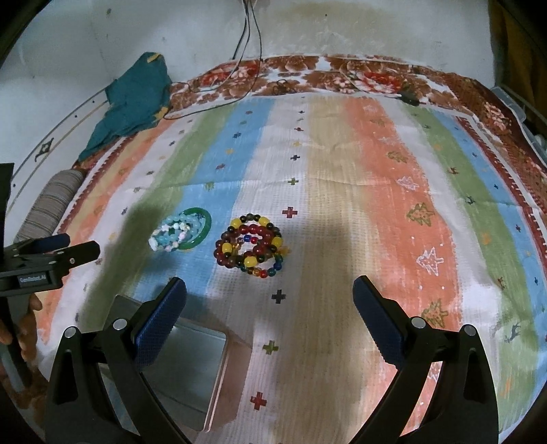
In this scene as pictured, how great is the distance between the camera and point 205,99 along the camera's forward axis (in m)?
0.66

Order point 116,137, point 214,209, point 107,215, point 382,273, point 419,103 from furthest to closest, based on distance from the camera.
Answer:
1. point 116,137
2. point 419,103
3. point 107,215
4. point 214,209
5. point 382,273

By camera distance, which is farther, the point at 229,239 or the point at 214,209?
the point at 214,209

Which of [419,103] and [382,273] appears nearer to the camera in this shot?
[382,273]

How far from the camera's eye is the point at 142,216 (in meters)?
0.33

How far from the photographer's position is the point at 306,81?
1.961 feet

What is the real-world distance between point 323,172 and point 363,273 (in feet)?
0.56

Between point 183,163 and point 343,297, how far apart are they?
39.8 centimetres

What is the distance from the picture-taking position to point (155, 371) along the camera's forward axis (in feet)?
0.38

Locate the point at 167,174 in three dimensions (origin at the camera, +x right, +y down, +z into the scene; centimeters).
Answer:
(-22.2, -10.2, 39.7)

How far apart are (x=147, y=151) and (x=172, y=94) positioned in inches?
18.09

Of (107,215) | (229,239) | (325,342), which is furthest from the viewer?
(107,215)

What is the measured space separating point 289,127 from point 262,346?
1.361 feet

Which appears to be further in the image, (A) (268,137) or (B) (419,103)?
(B) (419,103)

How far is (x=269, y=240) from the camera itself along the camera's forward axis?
249 millimetres

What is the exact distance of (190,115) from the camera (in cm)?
58.9

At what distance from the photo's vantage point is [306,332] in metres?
0.18

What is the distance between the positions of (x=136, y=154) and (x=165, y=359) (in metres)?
0.58

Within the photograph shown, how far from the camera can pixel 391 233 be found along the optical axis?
0.24m

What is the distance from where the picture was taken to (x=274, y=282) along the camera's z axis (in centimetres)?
22.6

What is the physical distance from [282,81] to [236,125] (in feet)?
1.09

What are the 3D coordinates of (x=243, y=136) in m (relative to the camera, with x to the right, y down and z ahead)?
(-0.064, -0.191, 0.433)

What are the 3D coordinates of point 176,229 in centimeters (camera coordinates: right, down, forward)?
(-14.8, 1.0, 30.0)
